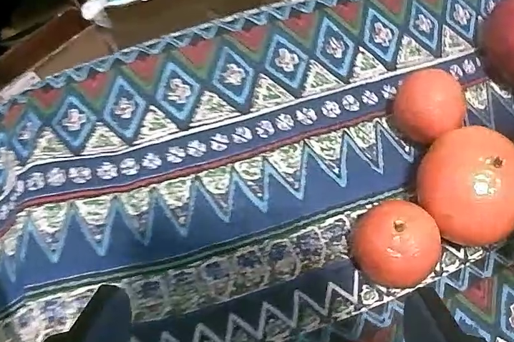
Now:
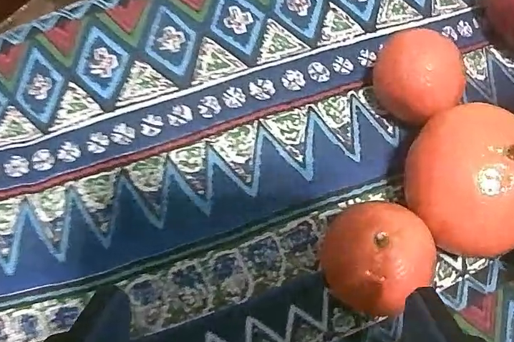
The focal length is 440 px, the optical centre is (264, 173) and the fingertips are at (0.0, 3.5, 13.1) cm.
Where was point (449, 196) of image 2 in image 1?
[452, 198]
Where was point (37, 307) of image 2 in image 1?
[125, 281]
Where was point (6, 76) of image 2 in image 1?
[94, 97]
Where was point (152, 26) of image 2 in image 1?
[218, 63]
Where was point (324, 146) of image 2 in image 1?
[355, 161]
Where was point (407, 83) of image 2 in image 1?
[420, 111]
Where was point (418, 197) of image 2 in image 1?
[427, 199]
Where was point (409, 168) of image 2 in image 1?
[420, 177]
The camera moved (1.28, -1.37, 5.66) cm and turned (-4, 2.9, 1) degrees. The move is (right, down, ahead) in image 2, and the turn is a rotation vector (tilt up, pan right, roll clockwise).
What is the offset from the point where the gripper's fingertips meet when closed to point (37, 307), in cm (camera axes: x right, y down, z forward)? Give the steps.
Match in image 1: (125, 281)
Lens distortion: too large to triangulate
Depth ≈ 16.4 cm
Right of the camera ≈ -9.7 cm
Down from the camera ≈ 5.7 cm
Offset = (right, down, depth) - fingertips = (-9.7, 5.7, 16.4) - (0.0, 3.5, 13.1) = (-9.7, 2.2, 3.3) cm
Would the fingertips close on that exact spot? no
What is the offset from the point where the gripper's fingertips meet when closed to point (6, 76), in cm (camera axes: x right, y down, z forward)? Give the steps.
Match in image 1: (94, 97)
Lens distortion: too large to triangulate
Depth ≈ 20.2 cm
Right of the camera ≈ -13.8 cm
Down from the camera ≈ -5.2 cm
Offset = (right, down, depth) - fingertips = (-13.8, -5.2, 20.2) - (0.0, 3.5, 13.1) = (-13.8, -8.7, 7.1) cm
Would the fingertips close on that exact spot? no
